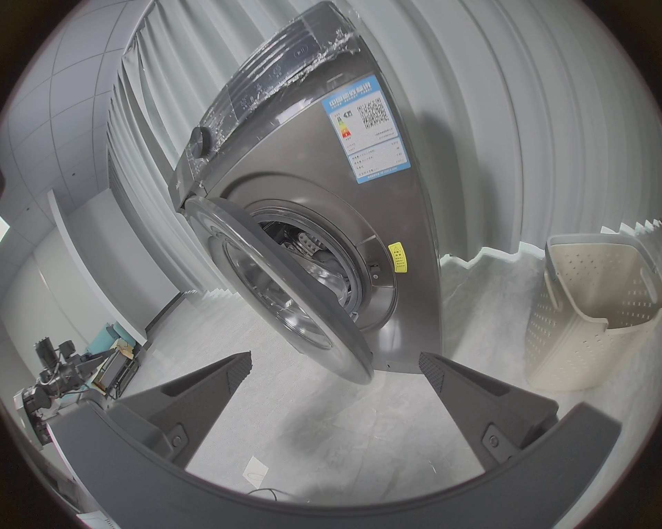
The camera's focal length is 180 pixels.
The spot at pixel <213, 359> — depth in cm?
Answer:
103.6 centimetres, roughly.
How much more remote from the camera is the spot at pixel <472, 289> than the spot at pixel <365, 137> in cm?
Answer:
Just about 47.5 centimetres.
Compared with the spot at pixel <210, 292>, is the spot at pixel <460, 341> farther from the camera? Yes or no?
Answer:
no
What is the true 3D distance from the spot at pixel <301, 380> to the spot at pixel <365, 137> in cm?
Answer:
Somewhere around 83.2 centimetres.
Need the closer of the spot at pixel <396, 352> and the spot at pixel <301, 380> to the camera.
Answer:
The spot at pixel <396, 352> is in front.
